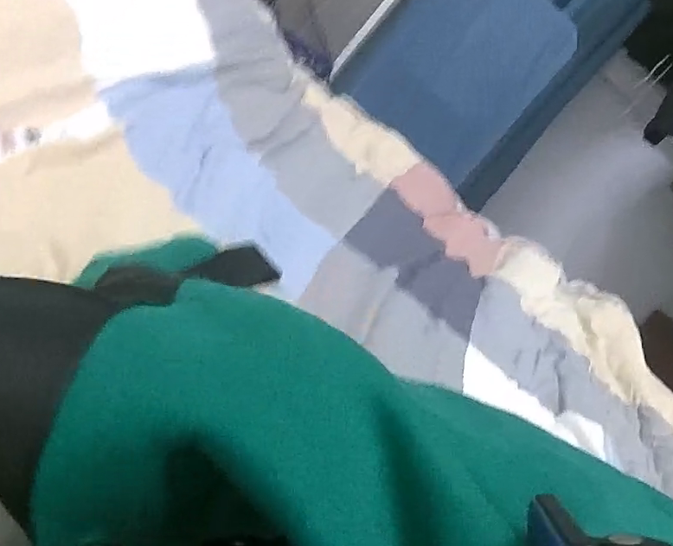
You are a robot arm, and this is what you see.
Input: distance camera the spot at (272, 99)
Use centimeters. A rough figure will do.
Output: 79
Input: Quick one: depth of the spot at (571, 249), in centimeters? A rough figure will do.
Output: 264
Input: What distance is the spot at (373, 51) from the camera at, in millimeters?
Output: 1580
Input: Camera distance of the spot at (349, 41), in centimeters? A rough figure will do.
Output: 158
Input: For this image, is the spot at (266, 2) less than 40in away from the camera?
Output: no
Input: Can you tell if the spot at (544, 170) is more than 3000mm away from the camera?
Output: no
